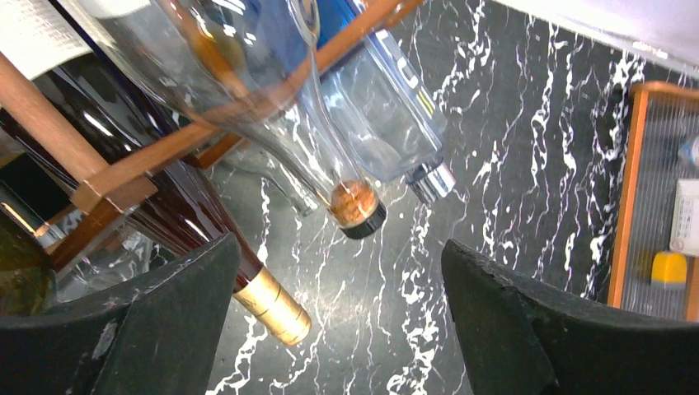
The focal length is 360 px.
The distance from the camera to the surface at (236, 293) is 24.1 centimetres.
From the viewpoint of this photo, the rack at (107, 185) is 13.5 centimetres away.
Between the surface at (299, 226) and the wine bottle at (194, 218), the nearer to the camera turns out to be the wine bottle at (194, 218).
The estimated depth of the surface at (605, 202) from the camera is 52.1 centimetres.
The distance from the camera to the surface at (275, 82) is 15.7 centimetres.
Of the pair the surface at (124, 206) and the surface at (672, 274), the one farther out is the surface at (672, 274).
The surface at (509, 245) is at a depth of 47.6 centimetres.
